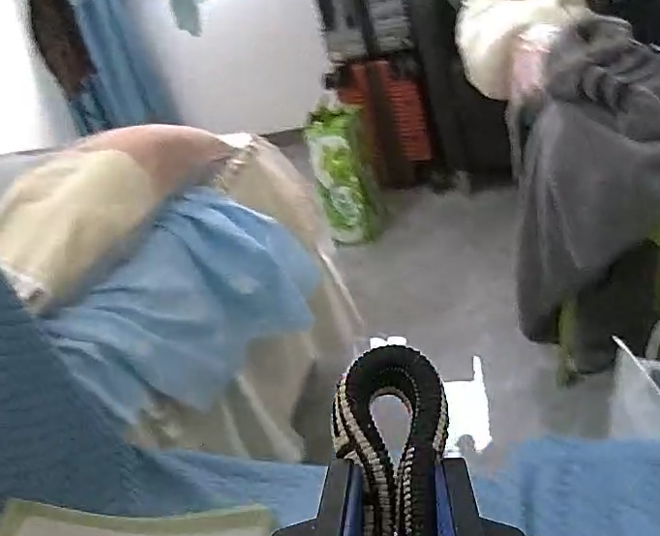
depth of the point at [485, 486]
1.4 feet
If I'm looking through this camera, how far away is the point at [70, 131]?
8.1 feet
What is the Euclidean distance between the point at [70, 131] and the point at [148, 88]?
1.3 feet
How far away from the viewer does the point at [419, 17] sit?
4.8 feet
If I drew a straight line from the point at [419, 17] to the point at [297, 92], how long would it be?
3.1 feet
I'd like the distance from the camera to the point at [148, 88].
8.1 feet
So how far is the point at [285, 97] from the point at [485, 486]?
7.1 feet
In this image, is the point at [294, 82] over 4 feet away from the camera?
yes
